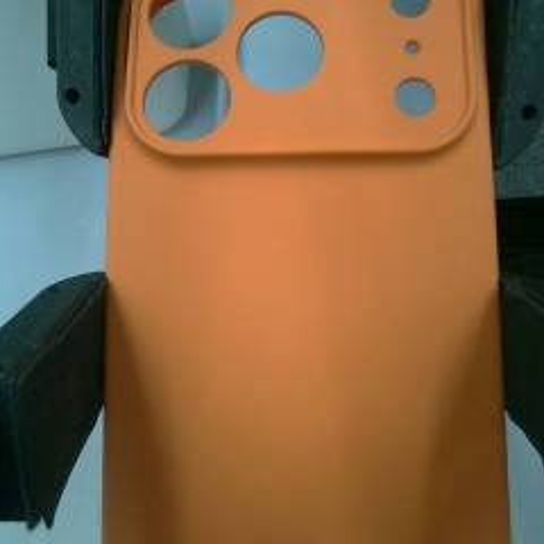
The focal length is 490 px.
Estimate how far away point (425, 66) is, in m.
0.090
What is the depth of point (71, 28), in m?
0.091
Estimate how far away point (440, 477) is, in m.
0.079
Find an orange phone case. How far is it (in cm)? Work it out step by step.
Pixel: (307, 420)
Endpoints: (109, 272), (495, 272)
Apparent span = 495 - 109 = 386 px
Real span ≈ 6.8 cm
Depth = focal length · real span / apparent span = 490 · 6.8 / 386 = 8.6 cm
